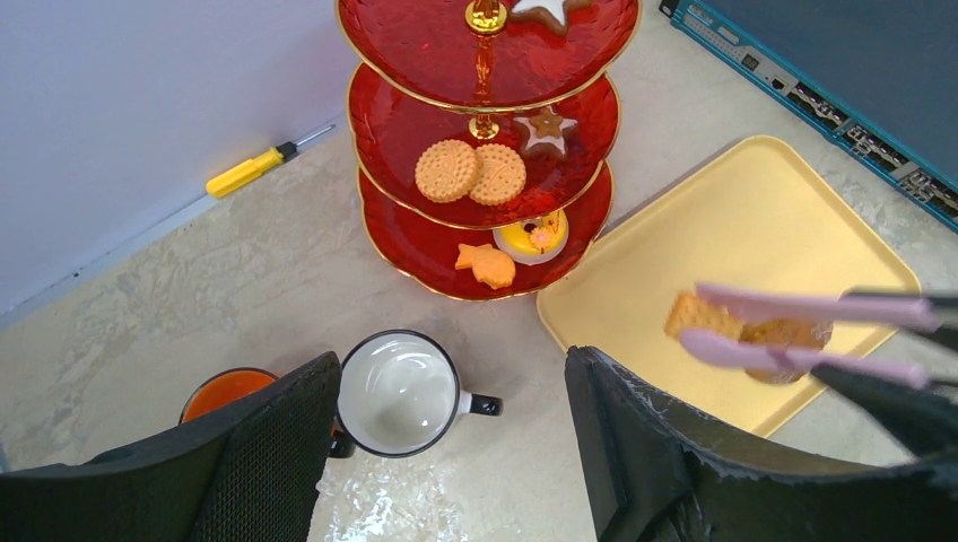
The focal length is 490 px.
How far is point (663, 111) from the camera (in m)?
0.507
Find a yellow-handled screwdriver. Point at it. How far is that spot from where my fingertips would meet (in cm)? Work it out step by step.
Where the fingertips would meet: at (460, 358), depth ≈ 14.8 cm
Yellow-handled screwdriver: at (247, 172), depth ≈ 49.4 cm
Ahead = object depth − fingertip depth = 49.4 − 14.8 = 34.6 cm
Right of the fingertips ≈ -23.6 cm
Down from the fingertips ≈ -13.1 cm
Straight-line distance = √(ahead² + right² + down²) = √(34.6² + (-23.6)² + (-13.1)²) = 43.9 cm
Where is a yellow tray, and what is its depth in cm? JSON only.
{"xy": [752, 226], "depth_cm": 46.7}
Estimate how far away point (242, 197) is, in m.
0.488
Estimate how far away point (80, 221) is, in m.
0.445
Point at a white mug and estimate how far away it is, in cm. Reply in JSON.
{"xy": [403, 400], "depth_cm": 40.5}
